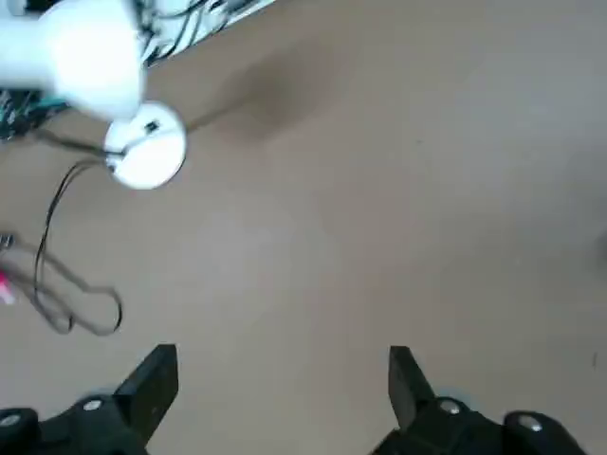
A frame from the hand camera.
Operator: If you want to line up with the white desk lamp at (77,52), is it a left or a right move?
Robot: I'm going with left.
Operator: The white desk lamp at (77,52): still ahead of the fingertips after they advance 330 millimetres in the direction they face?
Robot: No
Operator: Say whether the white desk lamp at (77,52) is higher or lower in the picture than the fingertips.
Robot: The white desk lamp at (77,52) is higher in the picture.
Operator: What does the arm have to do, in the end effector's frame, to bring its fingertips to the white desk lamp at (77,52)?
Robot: Shift 179 millimetres left, 178 millimetres up and 160 millimetres forward.
